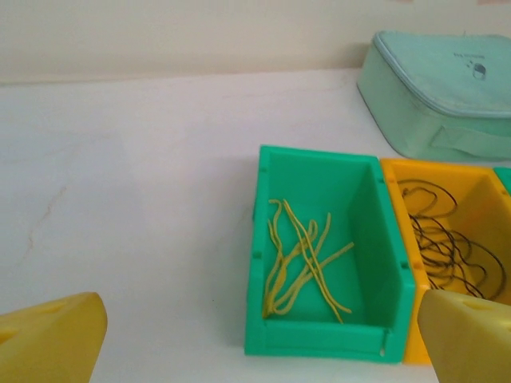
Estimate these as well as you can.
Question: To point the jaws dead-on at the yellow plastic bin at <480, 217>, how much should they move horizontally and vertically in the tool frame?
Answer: 225 mm right, 89 mm down

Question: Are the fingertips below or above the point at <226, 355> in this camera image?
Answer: above

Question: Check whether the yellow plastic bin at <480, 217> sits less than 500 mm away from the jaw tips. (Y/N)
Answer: Y

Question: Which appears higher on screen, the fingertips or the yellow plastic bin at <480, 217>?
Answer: the yellow plastic bin at <480, 217>

